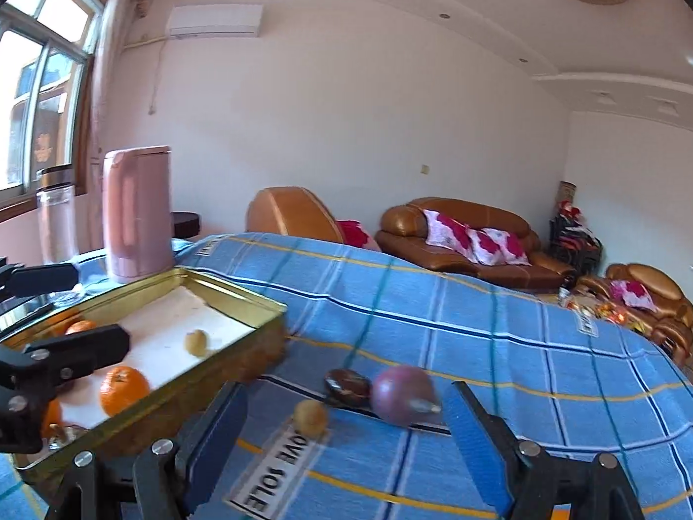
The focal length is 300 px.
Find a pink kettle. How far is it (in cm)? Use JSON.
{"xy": [138, 213], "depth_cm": 38.3}
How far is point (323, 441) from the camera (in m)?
0.209
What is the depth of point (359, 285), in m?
0.410
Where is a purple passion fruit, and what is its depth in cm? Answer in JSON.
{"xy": [403, 394], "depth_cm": 21.4}
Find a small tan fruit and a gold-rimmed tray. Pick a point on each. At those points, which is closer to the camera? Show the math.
Small tan fruit: at (309, 416), depth ≈ 20.8 cm
Gold-rimmed tray: at (232, 291), depth ≈ 33.1 cm
Comparison: 20.8 < 33.1
Answer: small tan fruit
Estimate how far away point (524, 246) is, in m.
2.856
